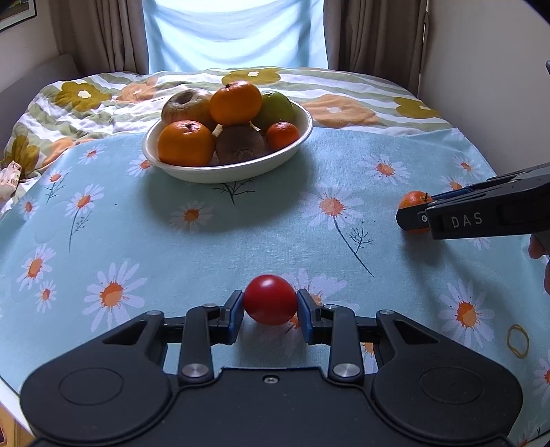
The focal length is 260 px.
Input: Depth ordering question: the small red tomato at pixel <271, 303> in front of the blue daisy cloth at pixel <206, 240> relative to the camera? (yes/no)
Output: yes
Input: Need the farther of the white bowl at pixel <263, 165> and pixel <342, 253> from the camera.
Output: white bowl at pixel <263, 165>
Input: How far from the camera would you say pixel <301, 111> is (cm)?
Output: 28.4
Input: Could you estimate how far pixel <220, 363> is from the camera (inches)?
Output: 5.7
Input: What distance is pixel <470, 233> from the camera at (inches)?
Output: 4.2
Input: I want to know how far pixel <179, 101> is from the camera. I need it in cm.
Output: 25.6
